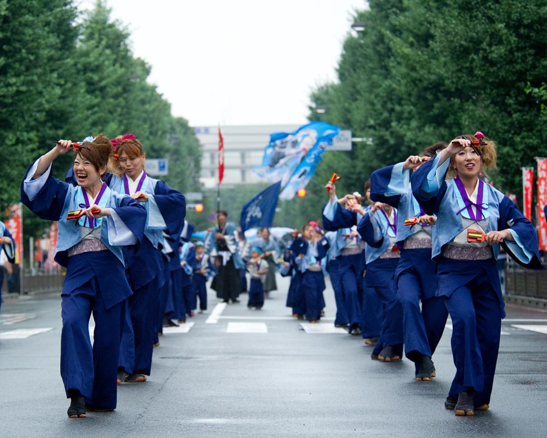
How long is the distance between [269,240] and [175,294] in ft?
35.1

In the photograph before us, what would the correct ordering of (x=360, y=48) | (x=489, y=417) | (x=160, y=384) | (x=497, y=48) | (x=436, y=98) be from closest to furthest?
1. (x=489, y=417)
2. (x=160, y=384)
3. (x=497, y=48)
4. (x=436, y=98)
5. (x=360, y=48)

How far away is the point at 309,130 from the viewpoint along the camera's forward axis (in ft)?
89.1

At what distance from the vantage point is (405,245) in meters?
9.83

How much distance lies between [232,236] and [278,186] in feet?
5.36

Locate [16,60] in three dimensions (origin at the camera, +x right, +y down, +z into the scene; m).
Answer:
(-6.12, -3.76, 27.00)

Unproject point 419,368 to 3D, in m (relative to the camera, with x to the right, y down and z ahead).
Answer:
(1.22, 1.26, 9.53)

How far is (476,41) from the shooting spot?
79.2ft

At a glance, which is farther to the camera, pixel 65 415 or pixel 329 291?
pixel 329 291

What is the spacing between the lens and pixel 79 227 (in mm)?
7582

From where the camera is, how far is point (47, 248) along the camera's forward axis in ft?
165

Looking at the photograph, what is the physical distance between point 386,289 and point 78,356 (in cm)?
524

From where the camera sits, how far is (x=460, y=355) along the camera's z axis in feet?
24.0

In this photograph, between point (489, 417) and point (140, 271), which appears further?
point (140, 271)

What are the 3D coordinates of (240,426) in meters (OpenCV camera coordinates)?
(-0.20, 1.26, 6.91)

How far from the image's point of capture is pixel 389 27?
40.0 m

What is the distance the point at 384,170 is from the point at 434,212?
1.16 m

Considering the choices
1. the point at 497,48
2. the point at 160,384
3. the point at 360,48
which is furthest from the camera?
the point at 360,48

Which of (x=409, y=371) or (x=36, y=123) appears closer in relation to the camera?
(x=409, y=371)

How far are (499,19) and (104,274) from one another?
679 inches

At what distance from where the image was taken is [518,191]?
24453 mm

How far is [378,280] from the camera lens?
11977 mm

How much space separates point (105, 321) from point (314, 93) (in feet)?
203
